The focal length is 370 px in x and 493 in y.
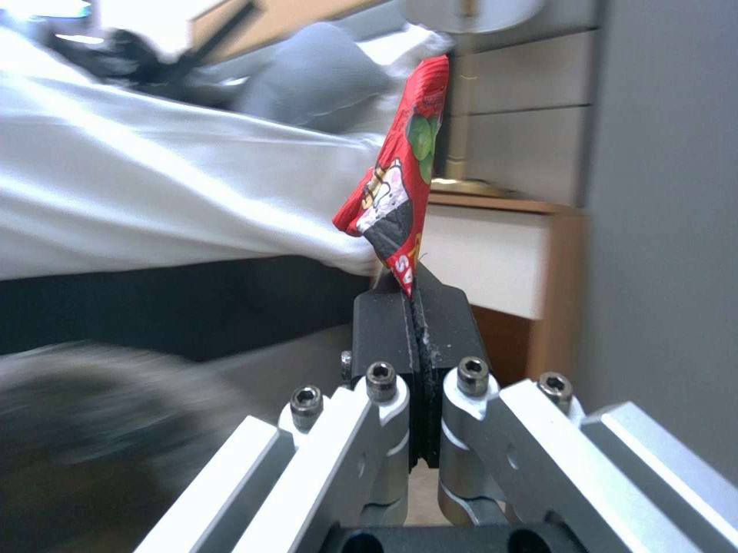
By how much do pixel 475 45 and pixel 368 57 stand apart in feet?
1.01

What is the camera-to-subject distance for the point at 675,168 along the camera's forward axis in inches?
30.26

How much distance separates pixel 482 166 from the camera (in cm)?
103.1

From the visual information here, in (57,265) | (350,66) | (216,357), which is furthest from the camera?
(350,66)

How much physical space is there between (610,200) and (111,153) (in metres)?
0.98

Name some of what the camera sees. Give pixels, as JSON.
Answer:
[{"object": "red snack wrapper", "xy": [400, 184]}]

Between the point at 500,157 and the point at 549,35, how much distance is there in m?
0.24

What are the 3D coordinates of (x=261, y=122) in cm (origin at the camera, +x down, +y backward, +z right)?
(-22.5, -73.0, -21.2)

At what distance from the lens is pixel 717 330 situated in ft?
2.41

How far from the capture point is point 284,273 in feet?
2.53

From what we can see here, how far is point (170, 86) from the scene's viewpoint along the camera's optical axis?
75.9 centimetres

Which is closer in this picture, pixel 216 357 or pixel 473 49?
pixel 216 357

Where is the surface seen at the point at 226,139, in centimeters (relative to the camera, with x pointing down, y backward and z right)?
(-18.8, -68.7, -26.5)

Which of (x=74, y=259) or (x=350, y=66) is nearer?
(x=74, y=259)

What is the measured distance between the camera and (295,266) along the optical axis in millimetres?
786

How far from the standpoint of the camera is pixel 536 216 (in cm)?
68.8

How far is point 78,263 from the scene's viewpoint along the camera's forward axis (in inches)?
22.21

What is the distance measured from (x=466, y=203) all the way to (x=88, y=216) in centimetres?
65.8
